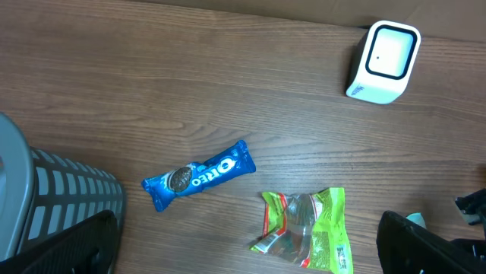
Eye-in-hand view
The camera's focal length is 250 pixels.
| claw tip to the small barcode at pixel [263, 244] distance | 33 centimetres. |
| the packet at pixel [304, 229] offset from fingertips | 10 centimetres to the right, 23 centimetres down, 21 centimetres forward. |
